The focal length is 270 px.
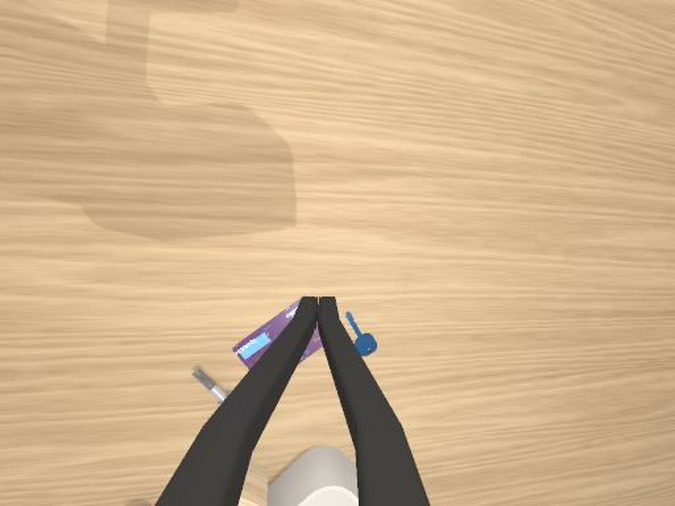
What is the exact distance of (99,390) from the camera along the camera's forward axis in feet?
0.793

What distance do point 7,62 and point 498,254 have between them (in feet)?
1.511

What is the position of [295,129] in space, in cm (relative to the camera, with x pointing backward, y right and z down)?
(-24.9, -3.8, -11.2)

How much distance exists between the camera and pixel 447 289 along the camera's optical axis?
0.978ft

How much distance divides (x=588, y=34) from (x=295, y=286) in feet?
1.352

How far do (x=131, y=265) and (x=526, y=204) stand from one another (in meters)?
0.399

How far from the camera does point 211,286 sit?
9.85 inches

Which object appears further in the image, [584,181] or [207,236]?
[584,181]

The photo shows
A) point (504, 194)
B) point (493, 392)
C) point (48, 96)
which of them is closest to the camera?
point (48, 96)

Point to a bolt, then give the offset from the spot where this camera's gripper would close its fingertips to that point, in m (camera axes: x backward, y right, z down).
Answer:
(210, 385), offset (-0.099, -0.106, 0.092)

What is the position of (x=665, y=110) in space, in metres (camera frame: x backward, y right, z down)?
(-0.328, 0.391, -0.171)

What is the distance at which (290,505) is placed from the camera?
24.7cm

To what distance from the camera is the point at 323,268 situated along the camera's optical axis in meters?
0.269

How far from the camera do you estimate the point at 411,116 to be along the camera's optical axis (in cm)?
26.8

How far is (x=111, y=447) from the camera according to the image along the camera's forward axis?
249 mm

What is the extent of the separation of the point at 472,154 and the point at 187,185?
27.8cm

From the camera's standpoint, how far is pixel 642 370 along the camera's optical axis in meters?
0.371

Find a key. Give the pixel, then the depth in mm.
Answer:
(361, 339), 281 mm
